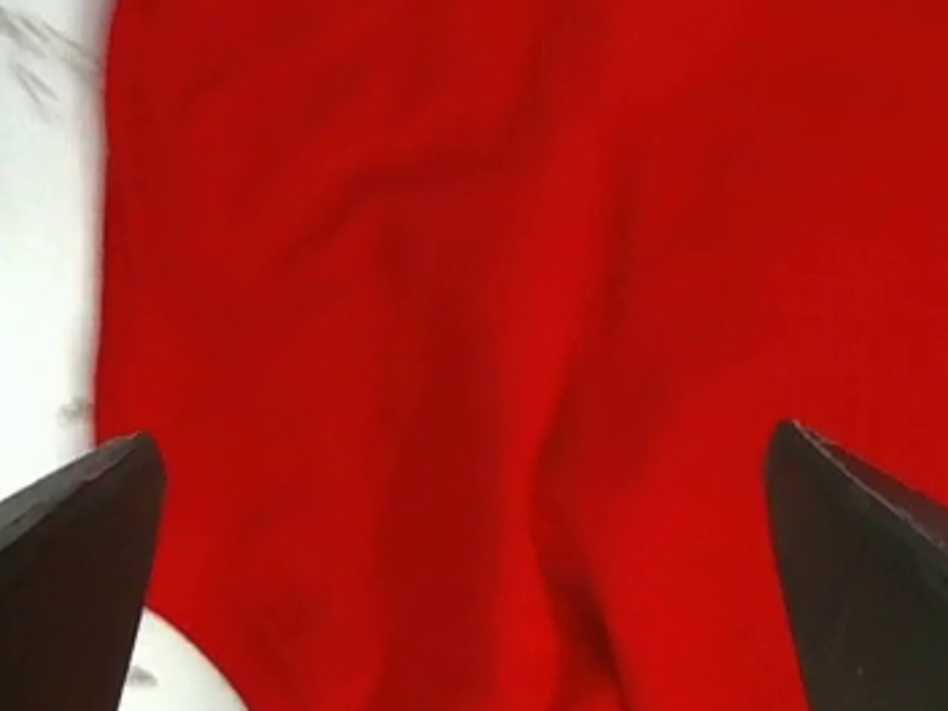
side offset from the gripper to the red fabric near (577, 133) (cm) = right: 3.8
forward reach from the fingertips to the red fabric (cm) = 19.1
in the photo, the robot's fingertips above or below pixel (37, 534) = above
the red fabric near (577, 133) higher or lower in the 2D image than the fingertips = higher
